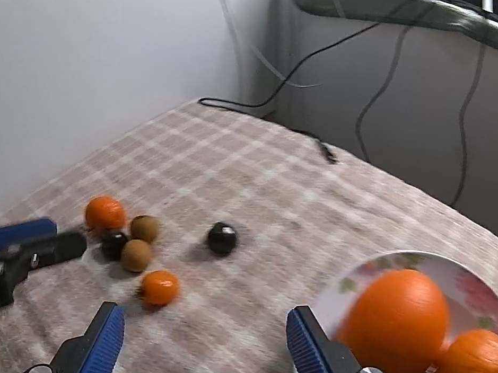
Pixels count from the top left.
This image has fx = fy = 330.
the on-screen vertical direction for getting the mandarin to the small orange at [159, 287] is down
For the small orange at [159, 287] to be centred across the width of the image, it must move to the right.
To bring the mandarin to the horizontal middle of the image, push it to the right.
